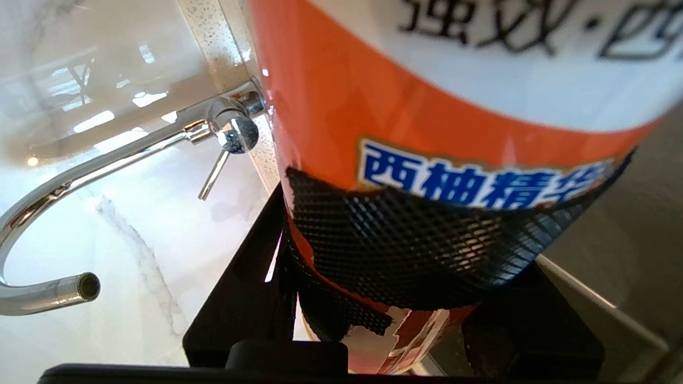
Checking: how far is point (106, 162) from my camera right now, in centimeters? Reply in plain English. It's roughly 38.5 centimetres from the lens.
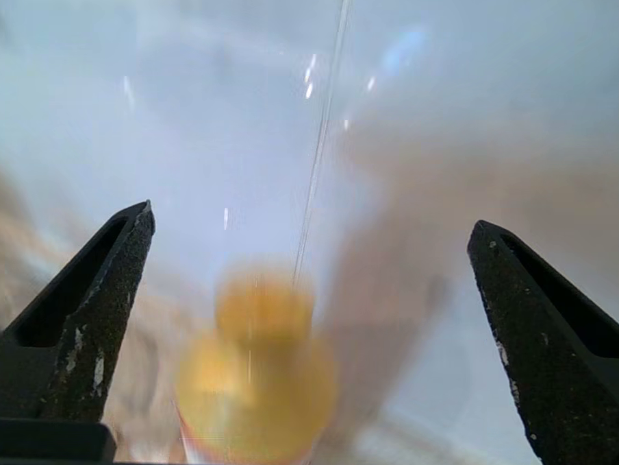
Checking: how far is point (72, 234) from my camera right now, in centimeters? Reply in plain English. It's roughly 40.0 centimetres from the lens.
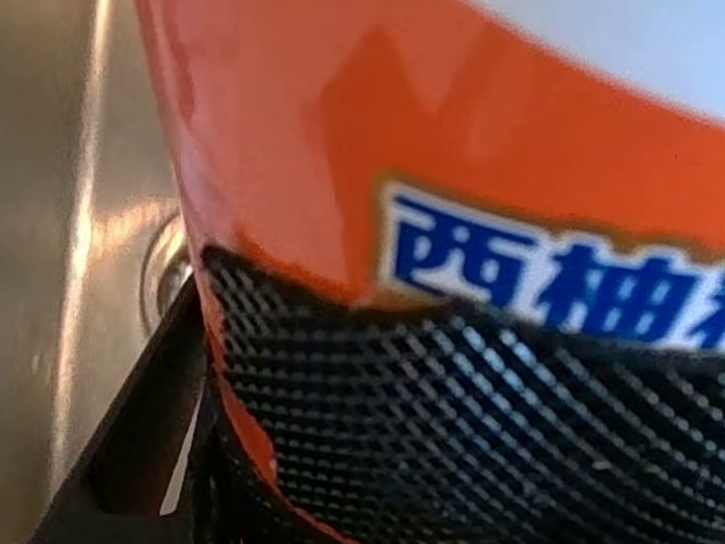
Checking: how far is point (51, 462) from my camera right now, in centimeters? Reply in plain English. It's roughly 56.9 centimetres from the lens.
